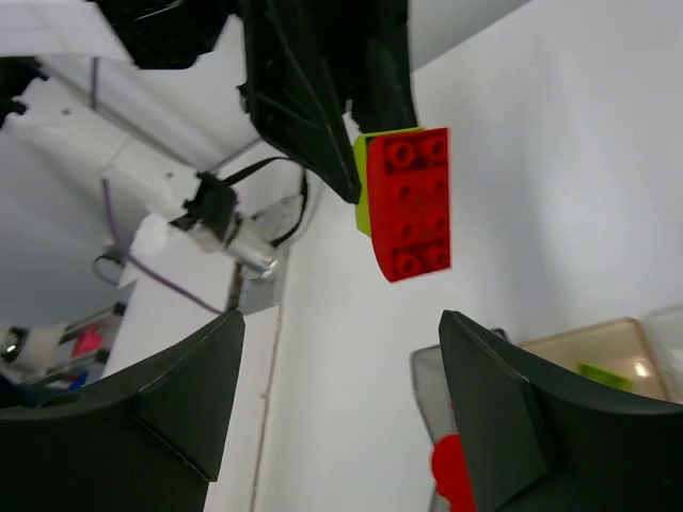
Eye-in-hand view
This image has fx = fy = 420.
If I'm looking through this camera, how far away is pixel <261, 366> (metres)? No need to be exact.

0.55 m.

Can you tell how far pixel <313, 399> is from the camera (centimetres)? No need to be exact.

48 cm.

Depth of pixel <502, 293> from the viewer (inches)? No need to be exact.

15 in.

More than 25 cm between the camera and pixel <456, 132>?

Yes.

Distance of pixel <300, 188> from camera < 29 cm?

No.

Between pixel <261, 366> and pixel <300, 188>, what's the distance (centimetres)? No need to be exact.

29 cm.

